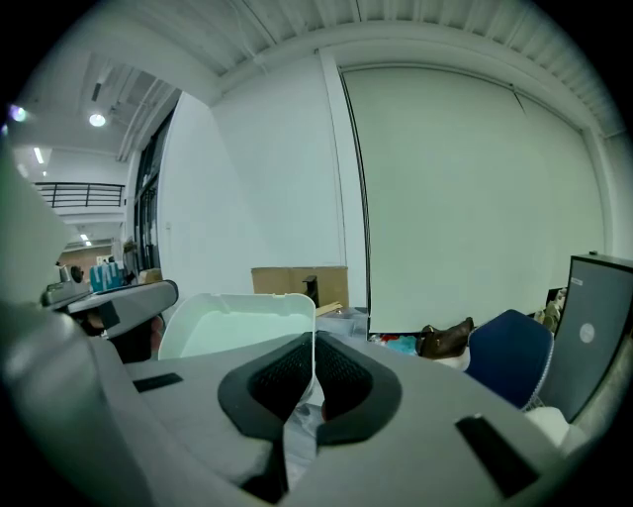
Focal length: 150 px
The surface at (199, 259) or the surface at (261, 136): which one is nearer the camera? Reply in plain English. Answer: The closer one is the surface at (261, 136).
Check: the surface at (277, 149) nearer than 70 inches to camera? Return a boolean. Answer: true
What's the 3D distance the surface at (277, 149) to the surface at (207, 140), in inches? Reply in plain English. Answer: That's roughly 36 inches.
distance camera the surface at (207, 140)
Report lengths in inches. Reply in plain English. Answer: 40 inches, roughly.
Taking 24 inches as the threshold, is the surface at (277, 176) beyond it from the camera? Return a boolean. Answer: true
